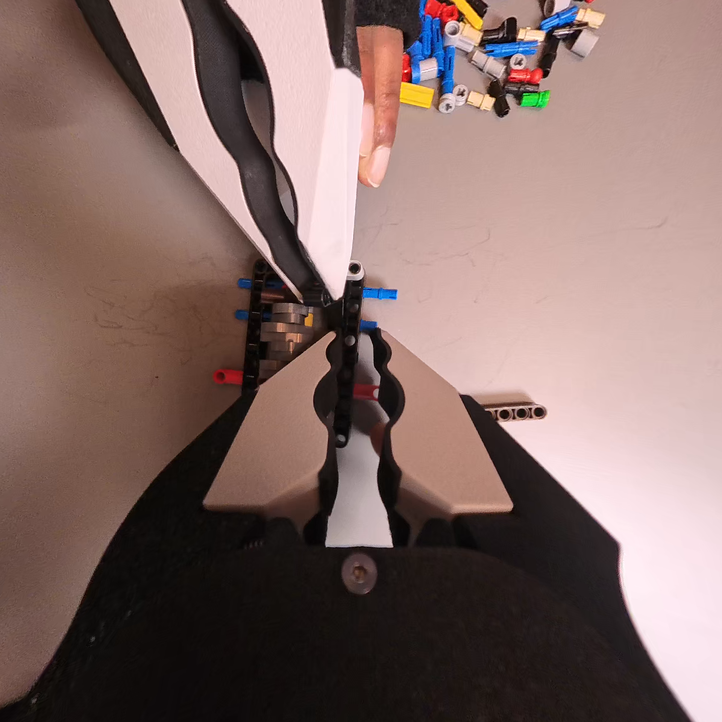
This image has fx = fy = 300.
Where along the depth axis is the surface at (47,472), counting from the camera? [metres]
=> 0.168
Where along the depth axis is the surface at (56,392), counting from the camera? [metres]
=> 0.166
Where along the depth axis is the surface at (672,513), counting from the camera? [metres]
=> 0.150
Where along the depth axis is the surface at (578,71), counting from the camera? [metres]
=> 0.147
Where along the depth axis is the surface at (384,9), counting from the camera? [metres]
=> 0.084
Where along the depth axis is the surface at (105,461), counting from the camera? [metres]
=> 0.166
